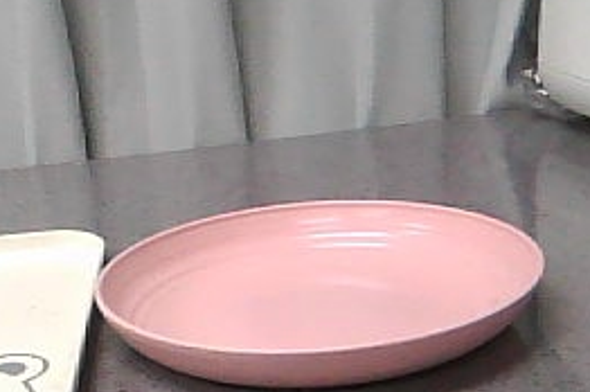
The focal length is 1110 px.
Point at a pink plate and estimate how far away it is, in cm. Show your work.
Pixel: (307, 294)
Opposite edges: (97, 294), (530, 294)
Size in pixels = 530 − 97 = 433 px
Actual size ≈ 18.8 cm
Depth = focal length × actual size ÷ size in pixels = 1110 × 18.8 ÷ 433 = 48.2 cm
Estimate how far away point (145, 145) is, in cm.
90.2
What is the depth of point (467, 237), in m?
0.534
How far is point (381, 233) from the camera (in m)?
0.571
